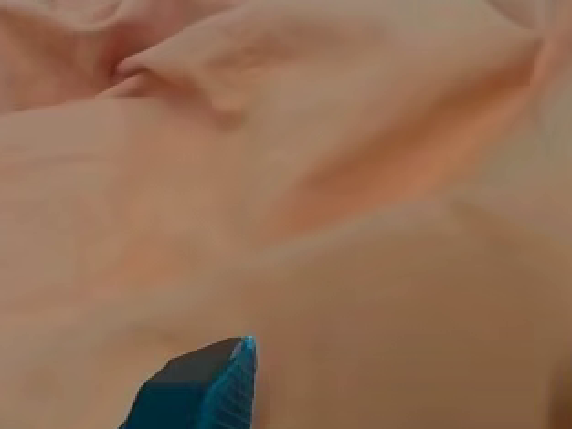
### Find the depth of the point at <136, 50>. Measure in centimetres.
Approximately 22.6 cm

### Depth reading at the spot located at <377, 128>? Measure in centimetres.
Approximately 17.7 cm

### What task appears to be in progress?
A gripper appears to be handling, or preparing to handle, a piece of cloth, although the exact aim is not clear.

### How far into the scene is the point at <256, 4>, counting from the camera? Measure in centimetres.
Approximately 21.9 cm

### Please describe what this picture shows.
The picture shows a blurry close-up of peach-coloured fabric with several folds, with a dark teal gripper finger visible at the bottom edge.

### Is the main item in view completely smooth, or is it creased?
It is creased, with visible folds and wrinkles towards the top.

